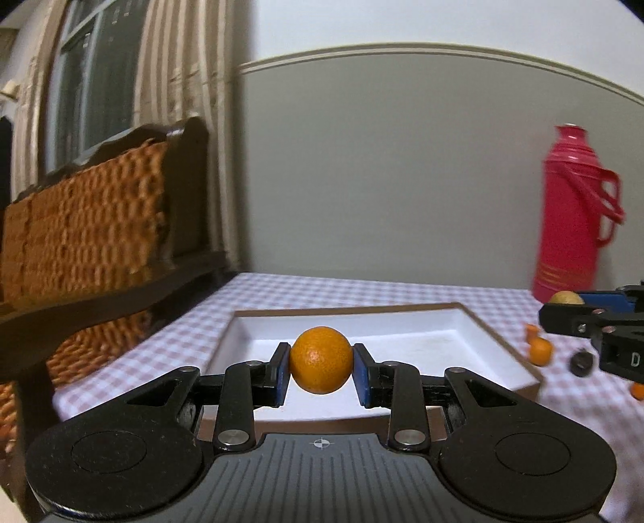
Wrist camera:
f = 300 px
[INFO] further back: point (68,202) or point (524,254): point (68,202)
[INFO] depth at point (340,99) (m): 0.610
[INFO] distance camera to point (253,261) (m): 0.790
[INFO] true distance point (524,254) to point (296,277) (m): 0.549
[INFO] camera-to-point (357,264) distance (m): 0.712
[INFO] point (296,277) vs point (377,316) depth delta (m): 0.286
